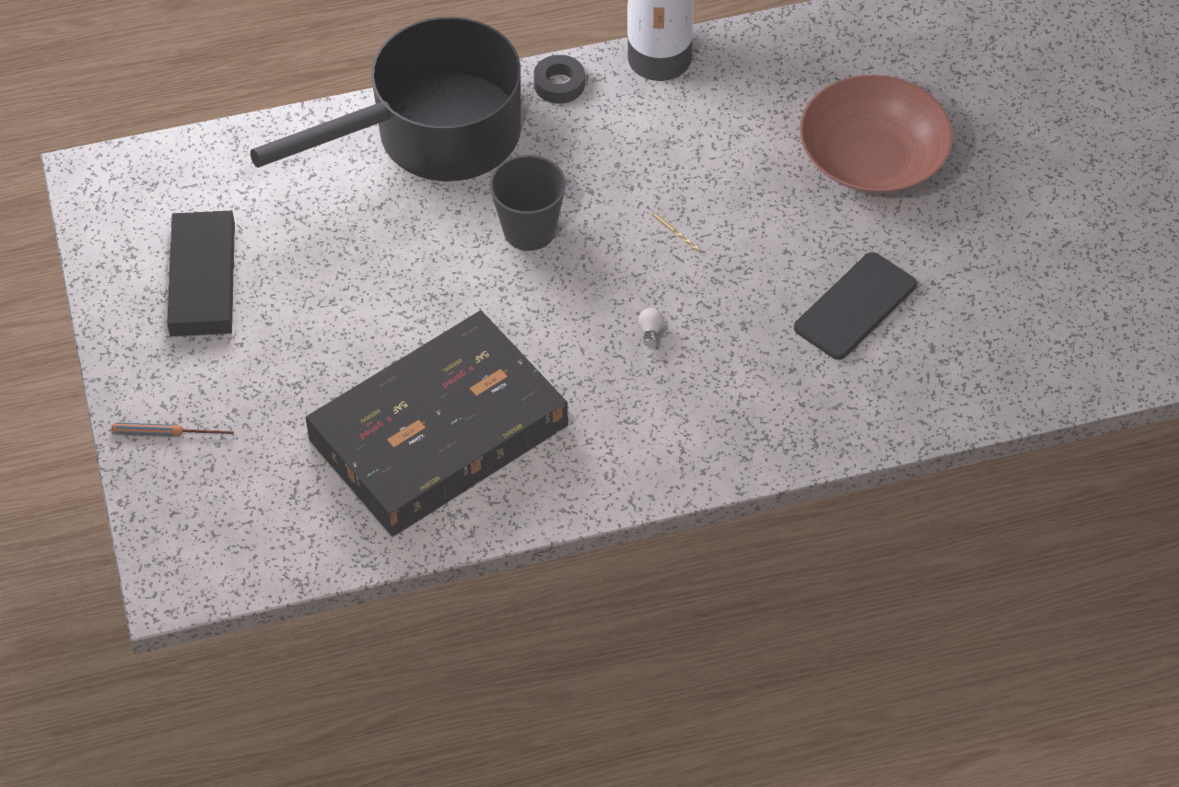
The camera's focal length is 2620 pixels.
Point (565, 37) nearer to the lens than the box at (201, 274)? No
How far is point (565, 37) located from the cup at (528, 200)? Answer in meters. 1.05
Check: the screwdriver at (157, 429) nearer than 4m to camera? Yes
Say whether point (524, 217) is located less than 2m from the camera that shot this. No
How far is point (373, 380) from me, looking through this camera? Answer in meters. 2.78
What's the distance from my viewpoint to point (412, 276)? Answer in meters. 2.92
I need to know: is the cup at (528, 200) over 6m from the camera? No
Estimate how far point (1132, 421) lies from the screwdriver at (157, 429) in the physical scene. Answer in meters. 1.04
